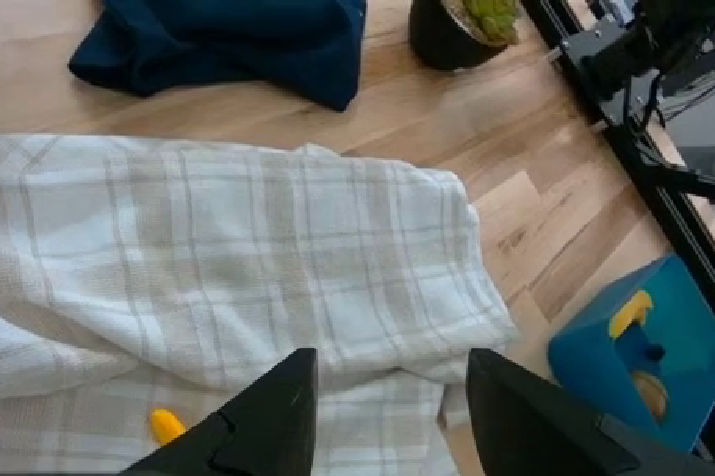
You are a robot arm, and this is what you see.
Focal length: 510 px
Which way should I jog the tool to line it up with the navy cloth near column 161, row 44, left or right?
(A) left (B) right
A
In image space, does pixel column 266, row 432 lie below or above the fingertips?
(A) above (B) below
B
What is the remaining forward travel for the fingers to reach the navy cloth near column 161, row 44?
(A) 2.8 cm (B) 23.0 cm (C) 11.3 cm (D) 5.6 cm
B
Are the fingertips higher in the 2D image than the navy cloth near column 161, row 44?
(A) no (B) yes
A
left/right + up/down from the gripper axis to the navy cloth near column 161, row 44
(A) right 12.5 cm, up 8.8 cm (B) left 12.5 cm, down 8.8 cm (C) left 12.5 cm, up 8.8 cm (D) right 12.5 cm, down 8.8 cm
C
